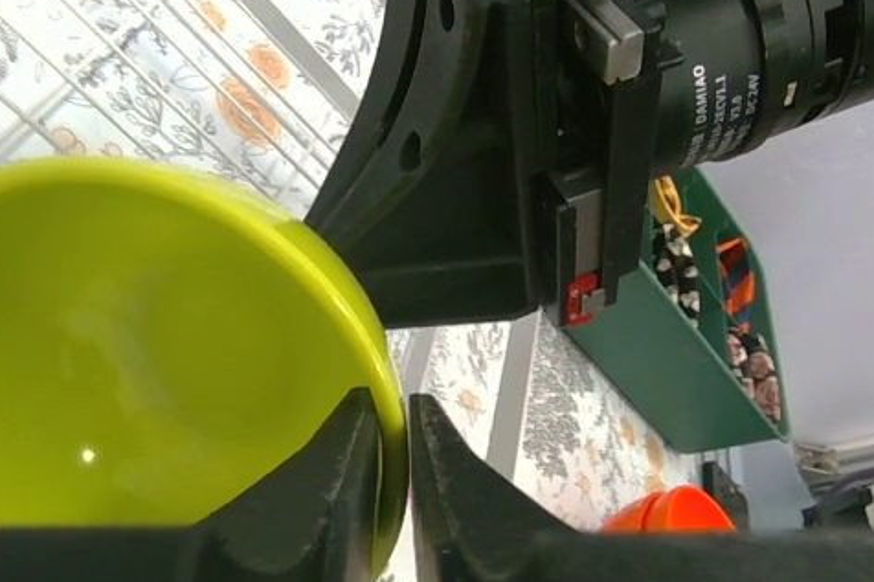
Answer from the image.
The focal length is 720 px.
The gripper needs to line up with the dark green compartmented tray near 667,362; what side-to-side move does that take? (Unit: millimeters) Use signs: + is right.
Answer: 193
Find the left/right offset of the lime-green bowl near 105,340 relative to the tips of the gripper. (Unit: millimeters) Positive means right.
Answer: -68
Can you tell how far the lime-green bowl near 105,340 is from the camera? (Unit: millimeters)
Answer: 171
